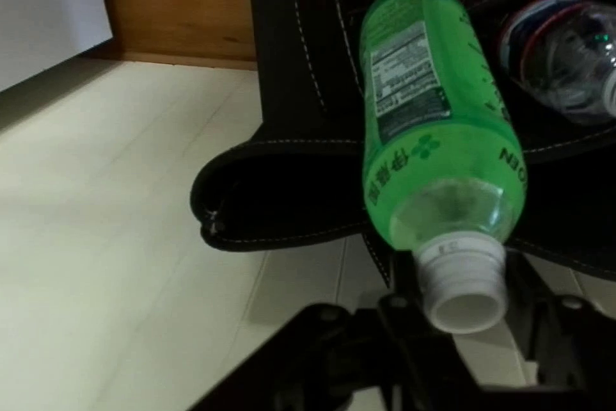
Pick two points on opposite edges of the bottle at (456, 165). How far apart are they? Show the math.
Physical size ~ 6.2 cm
Edge pixels: (363, 168), (525, 164)
Size in pixels = sqrt((525 - 363)**2 + (168 - 164)**2) = 162 px
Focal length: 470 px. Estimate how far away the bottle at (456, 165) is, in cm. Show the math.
Depth = focal length * physical size / size in pixels = 470 * 6.2 / 162 = 18.0 cm
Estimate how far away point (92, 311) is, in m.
0.44
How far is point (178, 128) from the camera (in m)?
0.76
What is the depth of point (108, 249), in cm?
51.2
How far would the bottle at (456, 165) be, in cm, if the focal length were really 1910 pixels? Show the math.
Depth = focal length * physical size / size in pixels = 1910 * 6.2 / 162 = 73.1 cm
